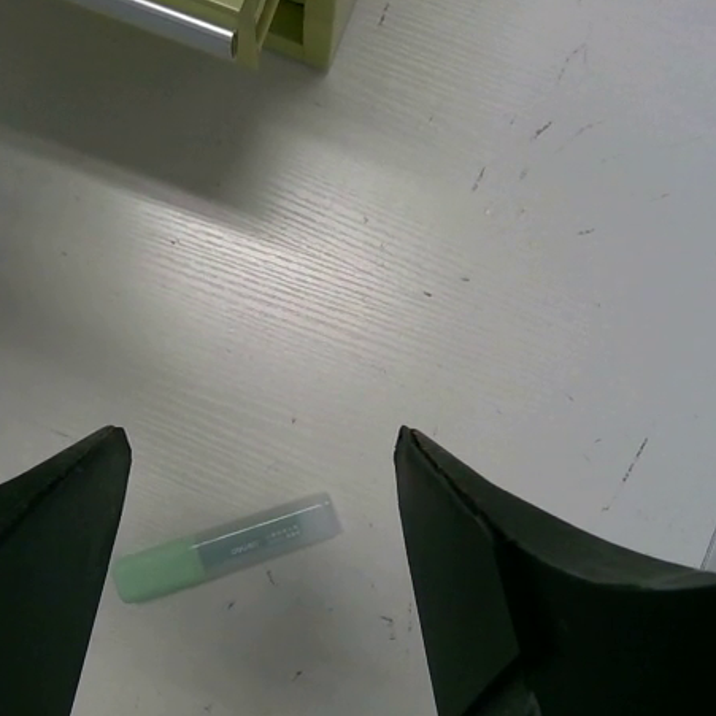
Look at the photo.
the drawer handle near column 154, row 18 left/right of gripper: left
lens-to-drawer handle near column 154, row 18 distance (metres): 0.204
